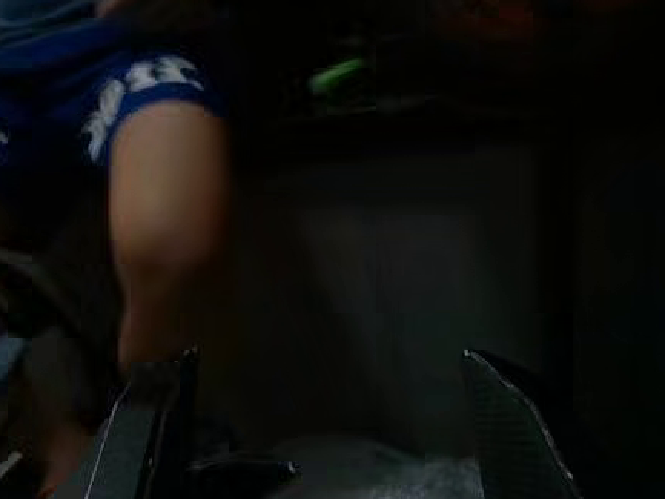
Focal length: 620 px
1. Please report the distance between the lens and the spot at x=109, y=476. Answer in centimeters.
About 7.1 centimeters
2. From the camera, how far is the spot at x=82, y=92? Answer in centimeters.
About 69.4 centimeters
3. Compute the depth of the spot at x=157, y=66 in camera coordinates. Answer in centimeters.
About 62.8 centimeters
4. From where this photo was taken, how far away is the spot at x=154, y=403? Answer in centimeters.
About 8.2 centimeters
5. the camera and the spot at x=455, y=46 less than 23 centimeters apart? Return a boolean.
False
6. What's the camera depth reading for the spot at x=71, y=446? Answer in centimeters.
About 77.5 centimeters
